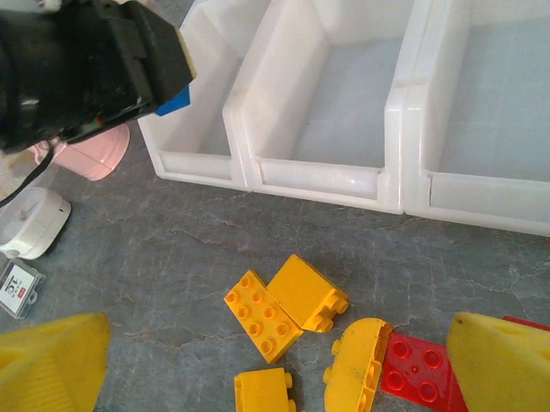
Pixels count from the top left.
**Let me know the depth of the red brick located at (417,369).**
roughly 17.7 centimeters

**Which is nearer in depth, the spot at pixel (214,280) or the pink cup located at (89,150)?**
the spot at pixel (214,280)

**How much depth separates the spot at pixel (409,179) from the spot at pixel (121,138)?**
roughly 24.9 centimeters

**Which is nearer to the camera, would you say: the spot at pixel (33,245) or the grey table located at (172,240)?**
the grey table located at (172,240)

**In this image, which is closer: the spot at pixel (9,233) or the spot at pixel (520,110)?**
the spot at pixel (520,110)

**what depth is the spot at pixel (189,379) at**
roughly 26.4 centimeters

